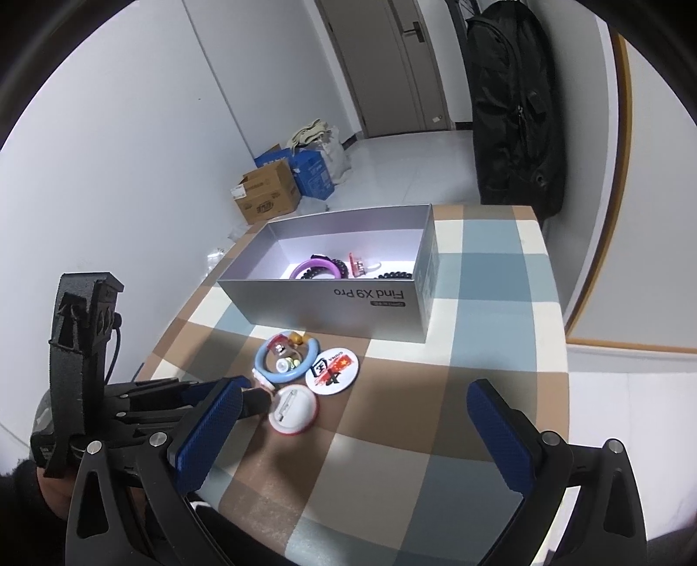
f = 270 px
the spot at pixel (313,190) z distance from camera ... 1326 millimeters.
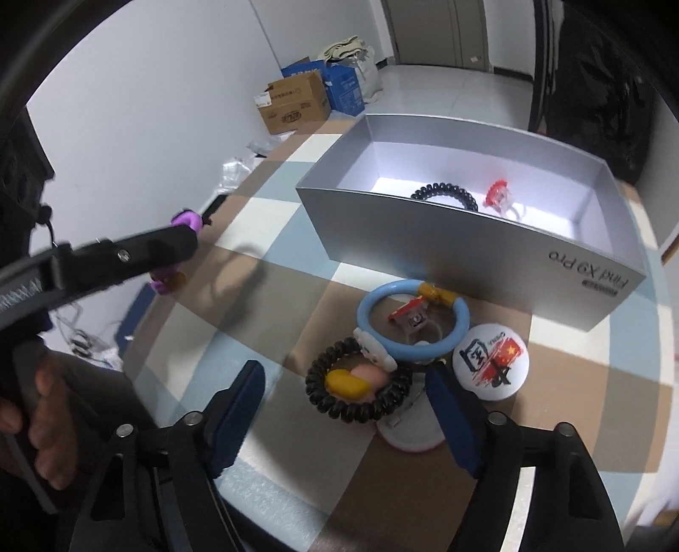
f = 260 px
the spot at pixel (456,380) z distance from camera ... 90 millimeters.
